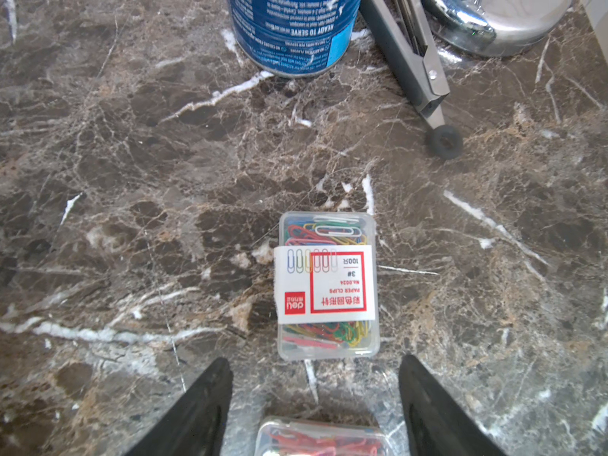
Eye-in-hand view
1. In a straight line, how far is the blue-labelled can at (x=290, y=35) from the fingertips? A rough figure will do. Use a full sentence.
The distance from the fingertips to the blue-labelled can at (x=290, y=35) is 0.16 m.
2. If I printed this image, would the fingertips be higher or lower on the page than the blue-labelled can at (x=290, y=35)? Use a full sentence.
The fingertips are lower in the image.
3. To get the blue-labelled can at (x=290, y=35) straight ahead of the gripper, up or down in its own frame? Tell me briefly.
Move up.
